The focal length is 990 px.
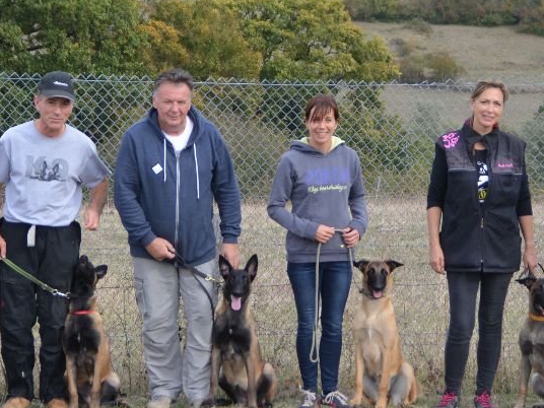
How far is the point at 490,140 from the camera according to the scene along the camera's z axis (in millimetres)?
5693

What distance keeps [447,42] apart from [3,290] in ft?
157

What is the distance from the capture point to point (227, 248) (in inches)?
231

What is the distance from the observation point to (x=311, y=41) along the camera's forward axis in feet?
129

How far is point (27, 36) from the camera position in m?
32.5

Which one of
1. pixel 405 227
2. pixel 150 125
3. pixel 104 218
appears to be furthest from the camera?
pixel 104 218

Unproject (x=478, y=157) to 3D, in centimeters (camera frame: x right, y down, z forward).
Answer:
(118, -27, 568)

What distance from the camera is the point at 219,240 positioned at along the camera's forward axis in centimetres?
729

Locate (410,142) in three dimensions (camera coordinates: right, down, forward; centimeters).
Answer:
(118, -52, 843)

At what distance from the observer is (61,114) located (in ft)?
18.6

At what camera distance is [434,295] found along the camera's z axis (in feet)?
28.3

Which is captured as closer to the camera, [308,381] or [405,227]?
[308,381]

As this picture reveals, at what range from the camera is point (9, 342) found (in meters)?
5.91

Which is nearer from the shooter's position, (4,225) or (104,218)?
(4,225)

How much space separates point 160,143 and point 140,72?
2924cm

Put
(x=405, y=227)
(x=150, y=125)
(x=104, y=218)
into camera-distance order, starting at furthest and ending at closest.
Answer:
(x=104, y=218) > (x=405, y=227) > (x=150, y=125)

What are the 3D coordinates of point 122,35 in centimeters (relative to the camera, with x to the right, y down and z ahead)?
(-509, -575, 3351)

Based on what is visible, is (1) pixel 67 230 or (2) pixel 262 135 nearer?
(1) pixel 67 230

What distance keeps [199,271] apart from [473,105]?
188 cm

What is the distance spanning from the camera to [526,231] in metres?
5.82

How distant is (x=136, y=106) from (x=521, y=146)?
3.81m

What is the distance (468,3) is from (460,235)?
2134 inches

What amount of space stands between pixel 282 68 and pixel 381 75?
3.99m
